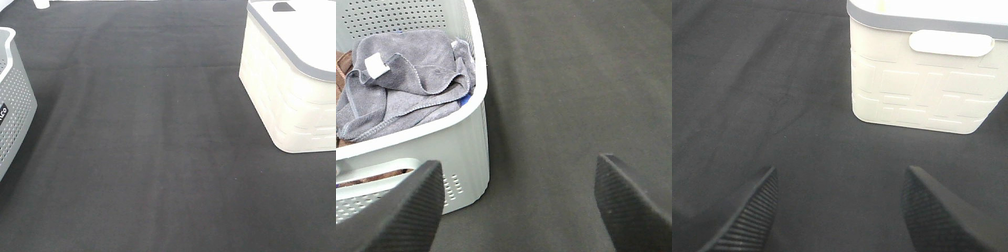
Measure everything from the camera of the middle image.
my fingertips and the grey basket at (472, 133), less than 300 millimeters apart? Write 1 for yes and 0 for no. 1
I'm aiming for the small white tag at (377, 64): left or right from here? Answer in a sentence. The side of the gripper that the small white tag at (377, 64) is on is the left.
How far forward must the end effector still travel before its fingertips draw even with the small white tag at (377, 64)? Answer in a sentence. Moving straight along its axis, the tool tip reaches the level of the small white tag at (377, 64) after 26.5 centimeters.
